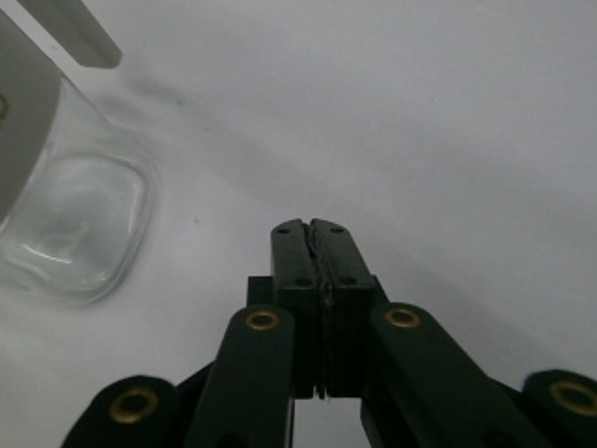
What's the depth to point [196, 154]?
19.1 cm, roughly.

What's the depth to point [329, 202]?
17.6 cm, roughly.

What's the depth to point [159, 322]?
16.5 cm, roughly.

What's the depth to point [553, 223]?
16.6 cm, roughly.

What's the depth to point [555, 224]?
16.5 cm, roughly.

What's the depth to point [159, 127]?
19.8 cm, roughly.

